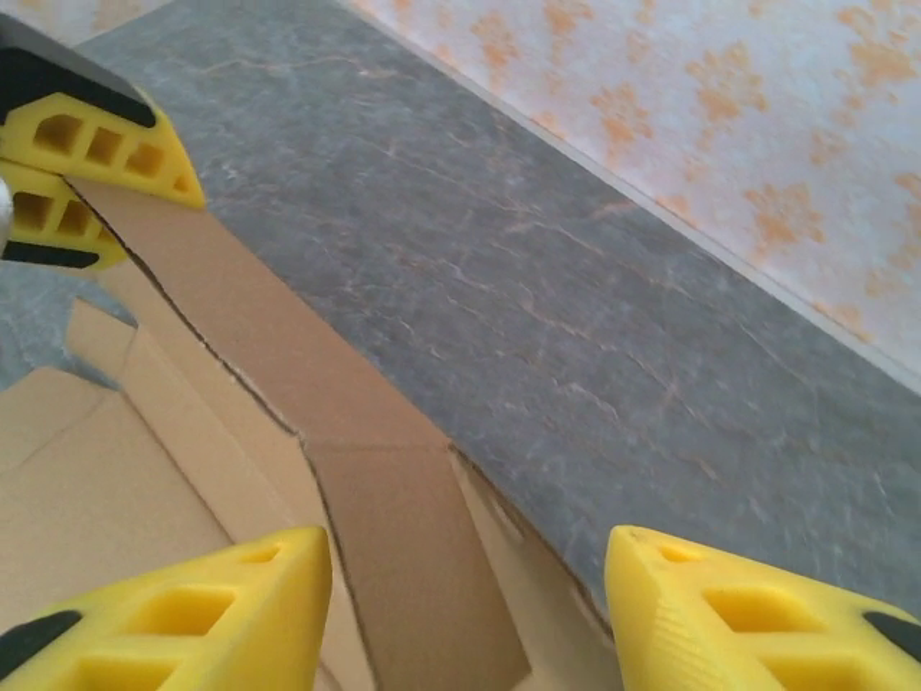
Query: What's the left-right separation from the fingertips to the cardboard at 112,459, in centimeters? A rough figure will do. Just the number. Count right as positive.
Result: -22
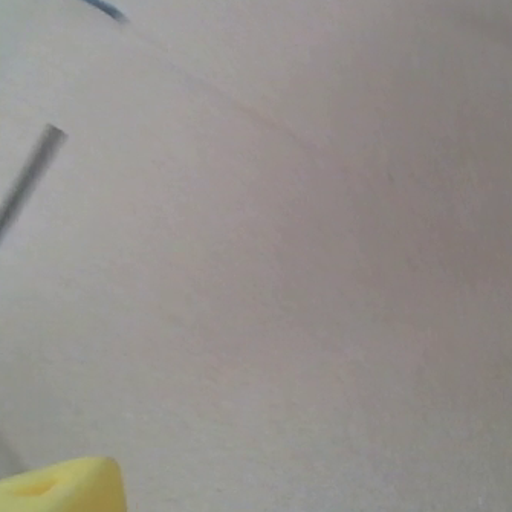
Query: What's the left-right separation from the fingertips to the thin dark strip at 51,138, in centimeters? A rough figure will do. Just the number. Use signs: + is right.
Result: -13
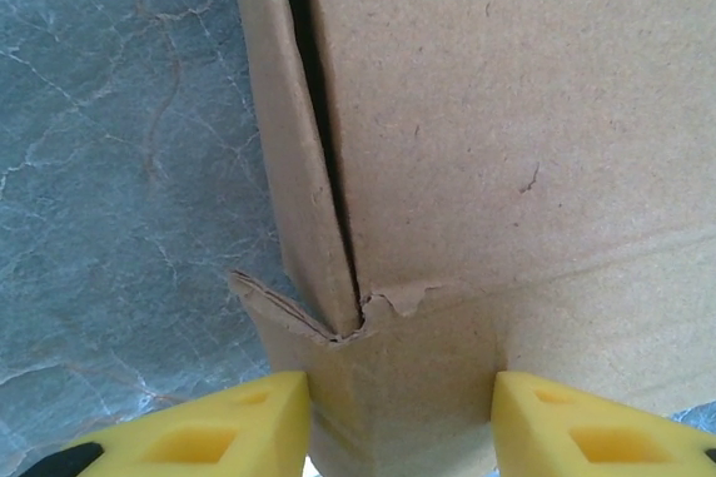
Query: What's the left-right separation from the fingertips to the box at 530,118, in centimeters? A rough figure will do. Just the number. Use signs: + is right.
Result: +2
